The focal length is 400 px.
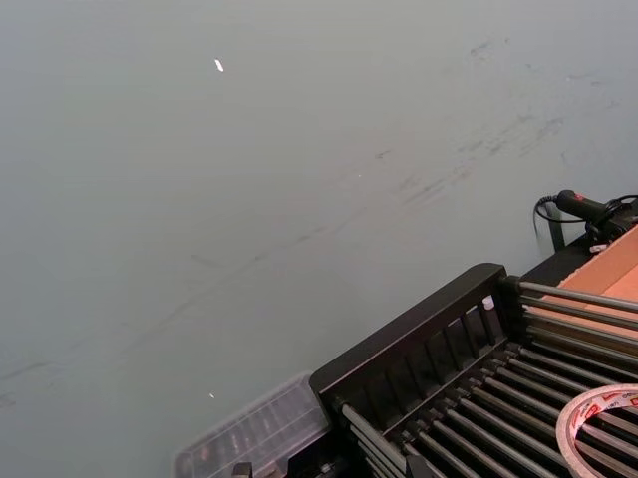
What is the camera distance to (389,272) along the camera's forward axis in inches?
20.62

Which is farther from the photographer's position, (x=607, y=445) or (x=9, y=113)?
(x=9, y=113)

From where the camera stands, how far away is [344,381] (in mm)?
380

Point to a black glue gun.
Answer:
[580, 204]

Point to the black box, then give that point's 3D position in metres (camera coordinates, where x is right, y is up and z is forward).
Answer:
(409, 349), at (0.088, -0.112, 0.401)

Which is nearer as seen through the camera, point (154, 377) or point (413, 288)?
point (154, 377)

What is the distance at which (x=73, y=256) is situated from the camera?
1.289ft

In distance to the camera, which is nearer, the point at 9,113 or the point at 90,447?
the point at 9,113

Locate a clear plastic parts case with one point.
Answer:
(254,438)

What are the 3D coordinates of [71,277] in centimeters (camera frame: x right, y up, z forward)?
(-25.4, -3.9, 39.7)

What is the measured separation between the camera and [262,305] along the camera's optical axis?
470mm

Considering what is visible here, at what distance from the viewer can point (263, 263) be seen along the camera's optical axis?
0.459 m

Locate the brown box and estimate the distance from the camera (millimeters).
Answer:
(617, 267), 448 millimeters

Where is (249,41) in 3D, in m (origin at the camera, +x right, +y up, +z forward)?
(-0.070, 0.191, 0.380)

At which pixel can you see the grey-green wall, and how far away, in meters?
(250, 179), 0.429 meters

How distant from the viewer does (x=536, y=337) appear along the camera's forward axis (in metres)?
0.417

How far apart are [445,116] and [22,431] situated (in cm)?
60.2

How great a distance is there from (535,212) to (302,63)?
0.426 m

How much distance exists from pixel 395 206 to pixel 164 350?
322mm

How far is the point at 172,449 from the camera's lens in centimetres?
46.9

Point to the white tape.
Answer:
[603,419]

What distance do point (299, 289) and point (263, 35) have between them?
0.280 m

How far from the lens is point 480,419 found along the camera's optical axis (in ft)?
1.218
